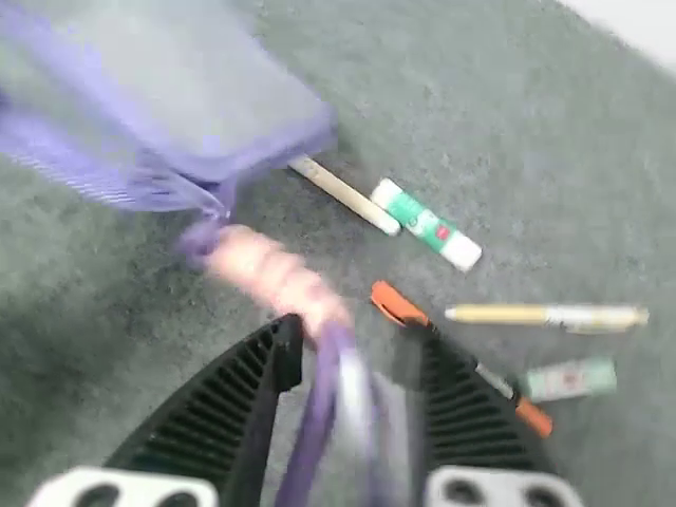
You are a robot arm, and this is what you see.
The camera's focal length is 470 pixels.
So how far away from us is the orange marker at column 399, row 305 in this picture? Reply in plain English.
The orange marker at column 399, row 305 has a depth from the camera of 0.300 m.
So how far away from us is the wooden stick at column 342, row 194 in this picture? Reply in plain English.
The wooden stick at column 342, row 194 has a depth from the camera of 0.328 m.
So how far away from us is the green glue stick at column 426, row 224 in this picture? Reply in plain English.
The green glue stick at column 426, row 224 has a depth from the camera of 0.328 m.
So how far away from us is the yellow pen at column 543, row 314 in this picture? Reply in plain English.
The yellow pen at column 543, row 314 has a depth from the camera of 0.314 m.
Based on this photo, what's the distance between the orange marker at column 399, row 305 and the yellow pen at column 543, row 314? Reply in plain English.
The orange marker at column 399, row 305 and the yellow pen at column 543, row 314 are 0.097 m apart.
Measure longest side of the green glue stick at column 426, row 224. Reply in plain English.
At its longest, the green glue stick at column 426, row 224 measures roughly 0.085 m.
